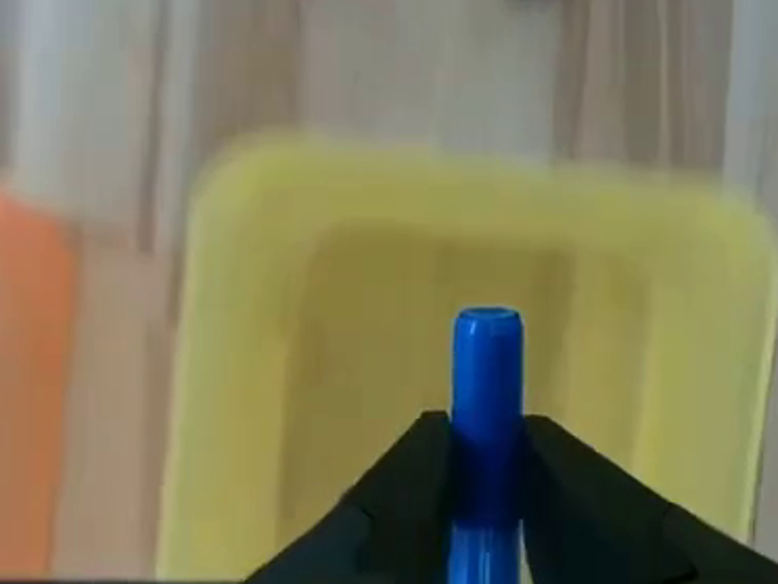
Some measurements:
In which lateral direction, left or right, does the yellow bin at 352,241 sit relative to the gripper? Left
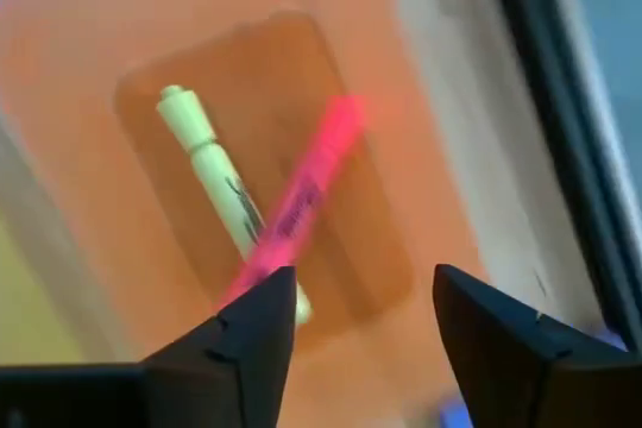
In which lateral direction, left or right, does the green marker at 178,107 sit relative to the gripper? Left
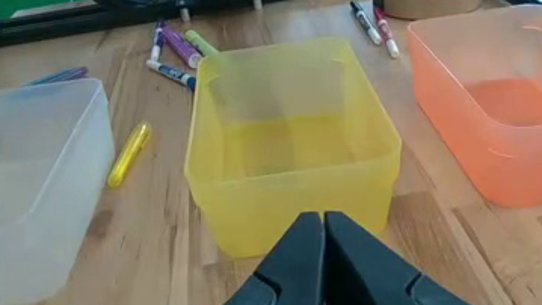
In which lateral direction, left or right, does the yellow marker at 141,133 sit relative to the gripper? Left
